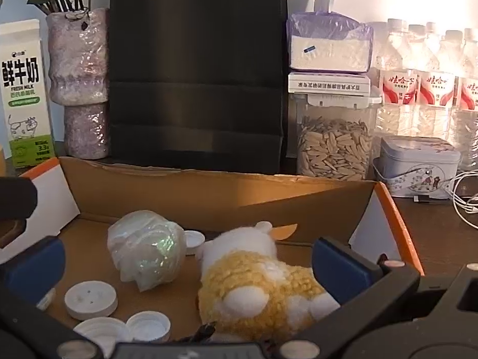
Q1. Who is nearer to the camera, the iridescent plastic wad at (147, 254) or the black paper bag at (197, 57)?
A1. the iridescent plastic wad

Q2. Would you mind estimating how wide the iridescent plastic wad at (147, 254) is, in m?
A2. about 0.061m

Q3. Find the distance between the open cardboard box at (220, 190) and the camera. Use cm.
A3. about 35.2cm

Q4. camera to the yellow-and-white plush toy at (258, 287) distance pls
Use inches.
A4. about 8.0in

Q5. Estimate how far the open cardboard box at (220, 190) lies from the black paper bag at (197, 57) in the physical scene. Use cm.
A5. about 22.2cm

